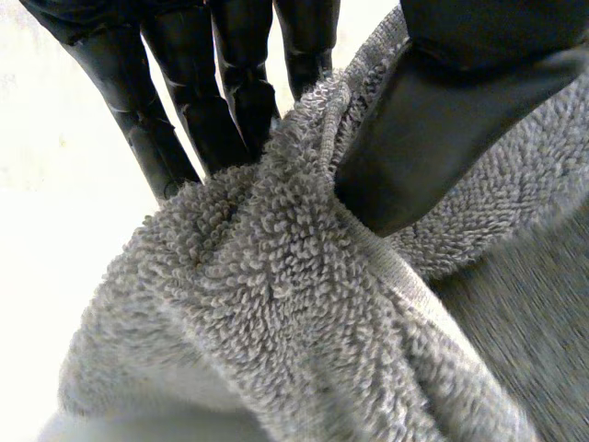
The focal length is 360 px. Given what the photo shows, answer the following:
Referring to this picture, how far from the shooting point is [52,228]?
480 millimetres

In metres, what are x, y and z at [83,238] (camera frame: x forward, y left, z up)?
(0.472, 0.279, -0.020)

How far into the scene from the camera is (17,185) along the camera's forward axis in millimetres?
556

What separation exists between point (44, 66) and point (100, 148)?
0.440 feet

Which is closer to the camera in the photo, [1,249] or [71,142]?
[1,249]

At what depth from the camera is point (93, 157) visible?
57.9cm

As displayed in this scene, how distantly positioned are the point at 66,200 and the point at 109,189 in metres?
0.067

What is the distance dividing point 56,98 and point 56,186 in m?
0.136

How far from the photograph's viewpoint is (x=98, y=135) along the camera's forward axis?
0.574m

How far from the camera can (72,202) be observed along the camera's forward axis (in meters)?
0.585

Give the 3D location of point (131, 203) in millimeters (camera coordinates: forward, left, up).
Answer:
(615, 281, 36)

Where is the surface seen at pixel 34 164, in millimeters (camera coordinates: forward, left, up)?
(556, 405, 93)

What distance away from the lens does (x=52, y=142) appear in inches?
21.89

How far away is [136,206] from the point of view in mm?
619

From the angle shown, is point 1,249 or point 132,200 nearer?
point 1,249

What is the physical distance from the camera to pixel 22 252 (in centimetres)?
38.5

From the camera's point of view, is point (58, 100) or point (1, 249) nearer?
point (1, 249)

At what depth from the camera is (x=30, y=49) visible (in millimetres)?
519

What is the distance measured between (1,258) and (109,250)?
115 mm

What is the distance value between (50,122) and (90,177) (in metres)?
0.097

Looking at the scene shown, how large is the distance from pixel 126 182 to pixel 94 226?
0.103 meters
